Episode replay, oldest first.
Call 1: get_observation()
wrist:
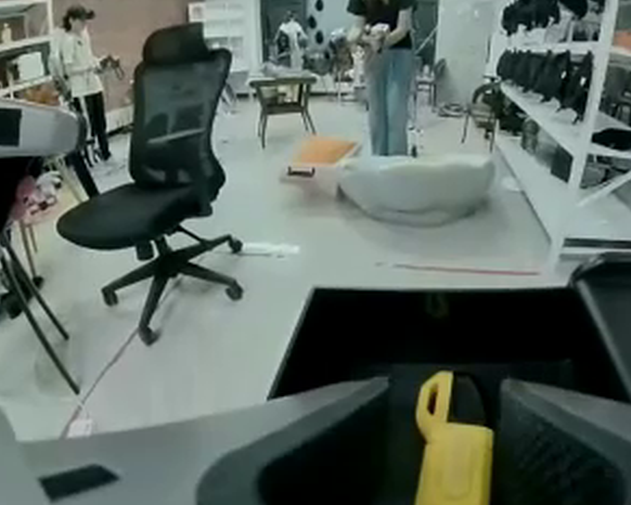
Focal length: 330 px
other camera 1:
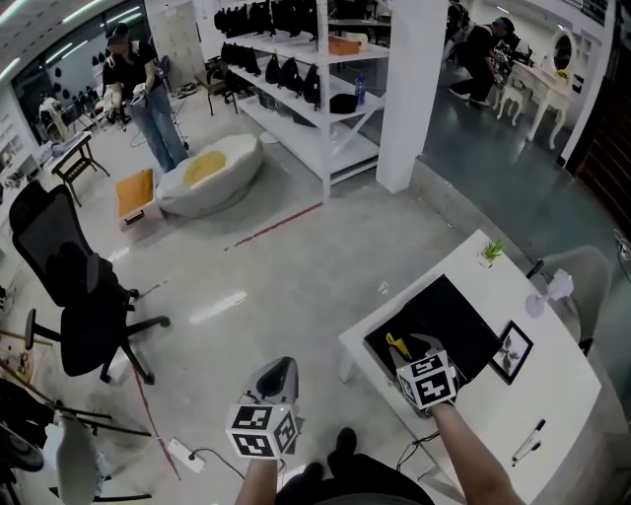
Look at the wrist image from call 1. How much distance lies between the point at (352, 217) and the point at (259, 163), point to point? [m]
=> 1.42 m.
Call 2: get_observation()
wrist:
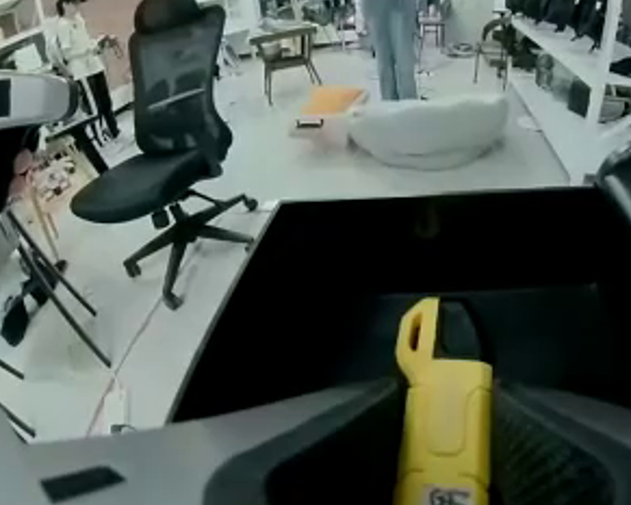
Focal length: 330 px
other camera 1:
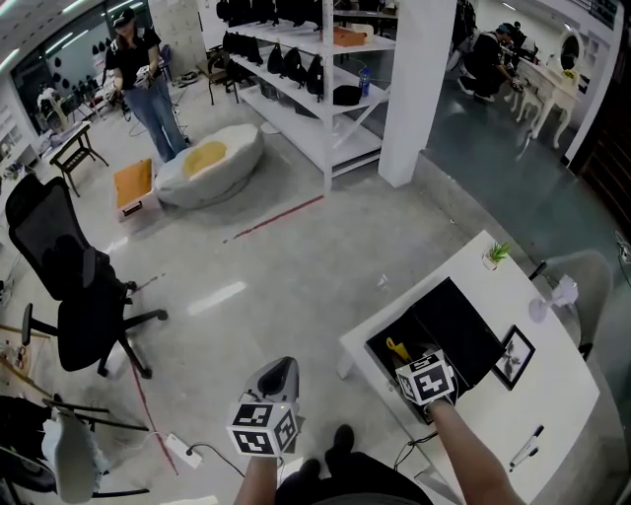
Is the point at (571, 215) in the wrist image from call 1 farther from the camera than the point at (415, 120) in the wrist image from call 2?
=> No.
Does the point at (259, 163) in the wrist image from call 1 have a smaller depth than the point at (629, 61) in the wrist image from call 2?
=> No.
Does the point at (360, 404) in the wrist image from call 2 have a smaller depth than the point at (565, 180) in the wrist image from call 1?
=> Yes.
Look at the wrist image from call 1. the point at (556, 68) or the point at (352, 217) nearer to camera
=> The point at (556, 68).
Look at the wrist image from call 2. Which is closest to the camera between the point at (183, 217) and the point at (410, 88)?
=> The point at (183, 217).
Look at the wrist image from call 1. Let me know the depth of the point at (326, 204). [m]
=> 2.20 m.
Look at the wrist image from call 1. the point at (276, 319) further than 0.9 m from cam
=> Yes.
